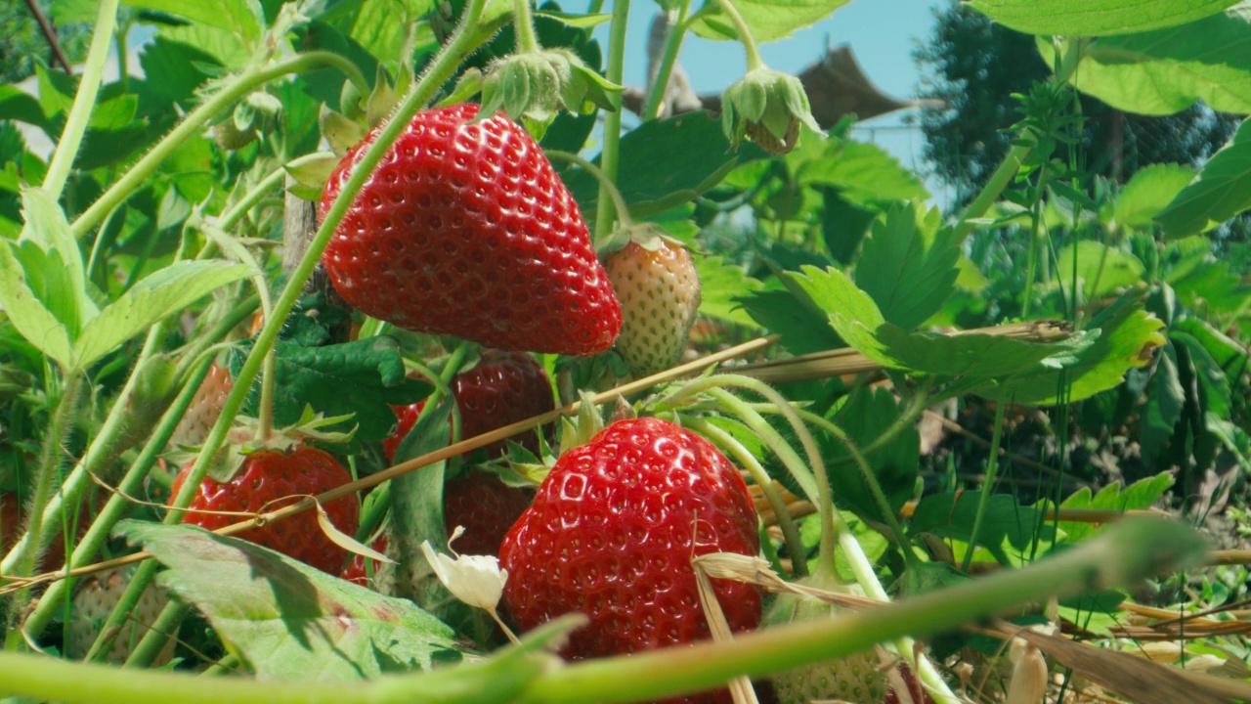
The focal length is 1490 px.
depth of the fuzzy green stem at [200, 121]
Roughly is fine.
approx. 24 cm
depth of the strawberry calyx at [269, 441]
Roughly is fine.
approx. 21 cm
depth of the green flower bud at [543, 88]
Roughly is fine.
approx. 20 cm
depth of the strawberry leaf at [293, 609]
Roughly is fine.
approx. 17 cm
